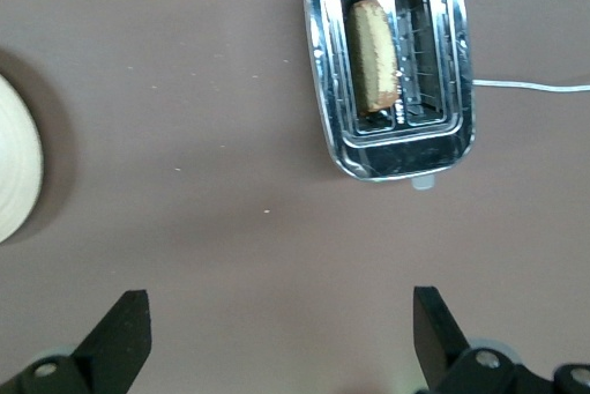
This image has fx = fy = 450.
Gripper-view vertical move to the bread	up
side offset from the jaws to the bread	right by 7.0 centimetres
finger-to-toaster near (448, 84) gap	33.8 centimetres
the bread approach depth from fingertips	25.5 centimetres
